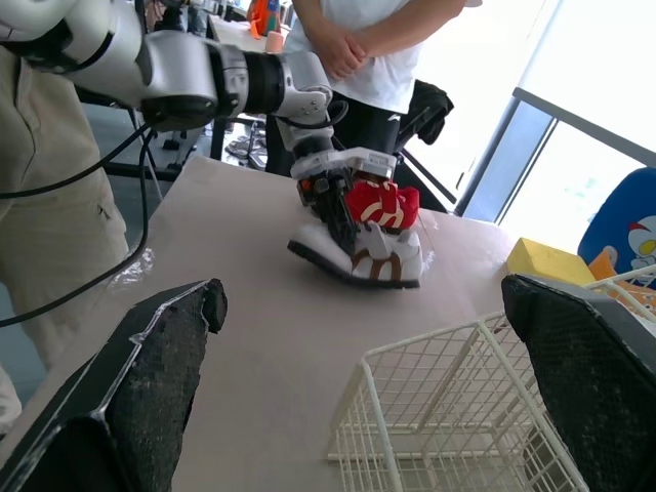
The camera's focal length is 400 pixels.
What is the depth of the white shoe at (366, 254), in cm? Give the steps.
Real size ≈ 15.0 cm
Endpoints: (292, 251), (421, 257)
Apparent size = √((421 − 292)² + (257 − 251)²) = 129 px
Depth = focal length × real size ÷ apparent size = 400 × 15.0 ÷ 129 = 46.5 cm
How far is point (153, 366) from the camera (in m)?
0.07
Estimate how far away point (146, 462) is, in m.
0.07
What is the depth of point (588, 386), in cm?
7.2
